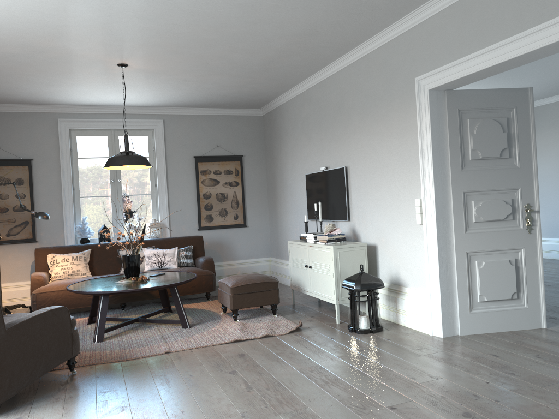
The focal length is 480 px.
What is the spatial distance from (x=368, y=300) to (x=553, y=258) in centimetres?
555

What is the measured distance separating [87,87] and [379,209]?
377 cm

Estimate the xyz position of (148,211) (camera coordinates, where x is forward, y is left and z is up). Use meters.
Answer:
(7.19, 1.94, -0.08)

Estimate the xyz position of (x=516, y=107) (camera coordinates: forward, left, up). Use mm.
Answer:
(4124, -2016, 845)

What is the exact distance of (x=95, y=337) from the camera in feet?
14.6

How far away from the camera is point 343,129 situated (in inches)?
213

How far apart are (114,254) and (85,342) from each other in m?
2.01

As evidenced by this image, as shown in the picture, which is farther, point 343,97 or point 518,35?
point 343,97

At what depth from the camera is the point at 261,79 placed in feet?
19.5

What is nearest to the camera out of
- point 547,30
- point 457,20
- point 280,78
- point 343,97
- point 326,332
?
point 547,30

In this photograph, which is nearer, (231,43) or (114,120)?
(231,43)

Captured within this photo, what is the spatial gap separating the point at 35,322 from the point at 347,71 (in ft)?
12.6

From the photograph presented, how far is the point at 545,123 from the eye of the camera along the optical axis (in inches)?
327

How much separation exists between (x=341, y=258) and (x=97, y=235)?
3906 mm

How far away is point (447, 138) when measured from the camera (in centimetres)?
407

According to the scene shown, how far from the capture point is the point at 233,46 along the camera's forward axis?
466cm

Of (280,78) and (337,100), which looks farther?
(280,78)

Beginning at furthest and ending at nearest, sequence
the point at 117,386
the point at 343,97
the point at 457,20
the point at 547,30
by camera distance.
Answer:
1. the point at 343,97
2. the point at 457,20
3. the point at 117,386
4. the point at 547,30

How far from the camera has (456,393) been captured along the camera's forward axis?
288cm

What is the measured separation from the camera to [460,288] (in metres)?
4.06

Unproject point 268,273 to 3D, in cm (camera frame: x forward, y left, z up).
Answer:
(777, 18, -108)

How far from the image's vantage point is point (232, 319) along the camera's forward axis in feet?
16.5

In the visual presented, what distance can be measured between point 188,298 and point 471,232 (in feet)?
12.5
